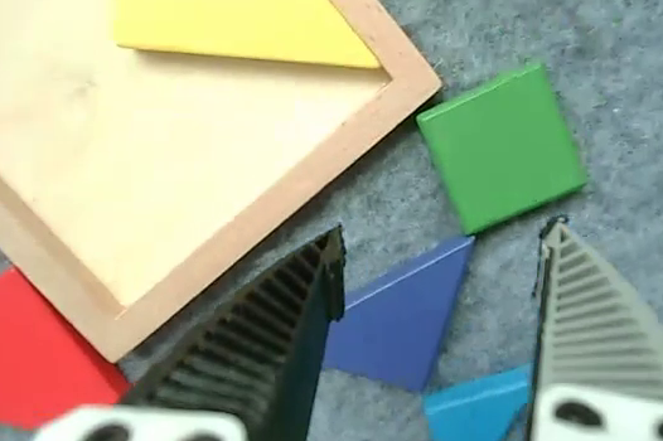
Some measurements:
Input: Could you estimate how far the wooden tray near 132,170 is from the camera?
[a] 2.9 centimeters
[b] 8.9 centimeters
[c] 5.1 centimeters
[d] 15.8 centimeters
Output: d
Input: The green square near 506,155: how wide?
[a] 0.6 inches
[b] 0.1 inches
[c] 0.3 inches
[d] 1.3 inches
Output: d
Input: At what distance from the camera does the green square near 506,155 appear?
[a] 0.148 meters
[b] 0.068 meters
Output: a
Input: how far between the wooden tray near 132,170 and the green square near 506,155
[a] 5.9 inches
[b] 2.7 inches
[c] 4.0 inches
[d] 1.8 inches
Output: c
